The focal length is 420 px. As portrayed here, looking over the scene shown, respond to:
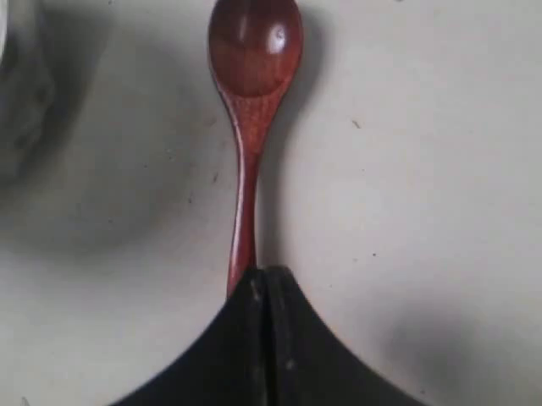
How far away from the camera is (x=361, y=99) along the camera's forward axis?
180mm

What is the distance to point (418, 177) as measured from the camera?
0.17 meters

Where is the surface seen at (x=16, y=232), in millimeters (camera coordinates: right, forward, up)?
(-111, 184, -20)

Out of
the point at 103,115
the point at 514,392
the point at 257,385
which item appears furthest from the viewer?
the point at 103,115

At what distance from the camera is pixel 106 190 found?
0.602 feet

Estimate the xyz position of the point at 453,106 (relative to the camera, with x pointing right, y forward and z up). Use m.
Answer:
(0.077, 0.177, 0.033)

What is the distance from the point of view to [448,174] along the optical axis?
0.17 m

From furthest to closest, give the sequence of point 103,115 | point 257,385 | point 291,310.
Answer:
1. point 103,115
2. point 291,310
3. point 257,385

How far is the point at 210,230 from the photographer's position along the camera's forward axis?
177 mm

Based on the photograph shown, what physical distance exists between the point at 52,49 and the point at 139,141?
0.06 m

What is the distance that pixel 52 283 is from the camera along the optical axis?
0.18m

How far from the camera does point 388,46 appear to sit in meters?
0.18

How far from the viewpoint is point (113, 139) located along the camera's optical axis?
187 mm

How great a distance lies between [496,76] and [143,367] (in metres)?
0.19

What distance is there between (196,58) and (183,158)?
0.05 meters

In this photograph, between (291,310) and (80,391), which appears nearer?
(291,310)

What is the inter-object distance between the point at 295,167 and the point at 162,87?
0.232ft

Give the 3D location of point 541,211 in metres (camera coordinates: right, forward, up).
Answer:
(0.108, 0.168, -0.010)

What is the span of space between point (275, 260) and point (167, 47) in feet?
0.35

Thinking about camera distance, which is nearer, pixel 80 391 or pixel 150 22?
pixel 80 391

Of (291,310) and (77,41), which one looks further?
(77,41)

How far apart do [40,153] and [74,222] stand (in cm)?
3.6

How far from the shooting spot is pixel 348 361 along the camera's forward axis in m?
0.07
